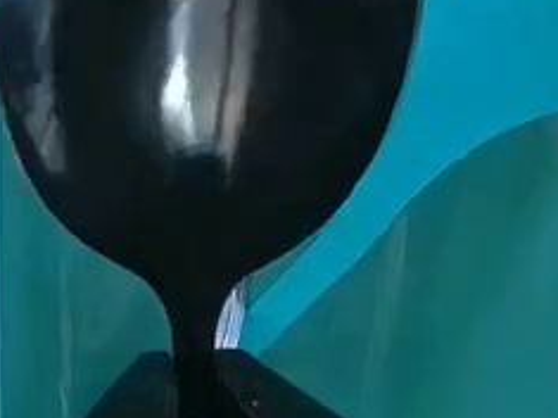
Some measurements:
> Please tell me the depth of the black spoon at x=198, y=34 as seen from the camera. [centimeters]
8.8
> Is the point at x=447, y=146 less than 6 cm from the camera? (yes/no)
No.
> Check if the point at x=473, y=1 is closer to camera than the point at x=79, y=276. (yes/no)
Yes.
